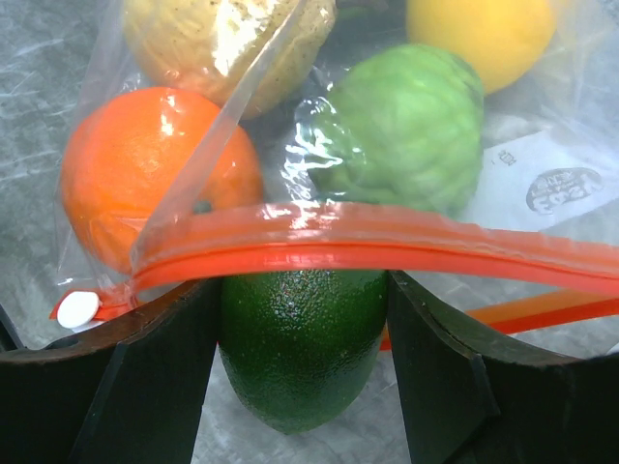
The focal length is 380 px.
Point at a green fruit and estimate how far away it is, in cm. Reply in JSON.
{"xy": [302, 333], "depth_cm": 11.5}
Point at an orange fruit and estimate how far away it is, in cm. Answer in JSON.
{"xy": [121, 186], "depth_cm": 13.1}
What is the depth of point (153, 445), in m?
0.087
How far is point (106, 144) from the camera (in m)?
0.136
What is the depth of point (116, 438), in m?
0.073
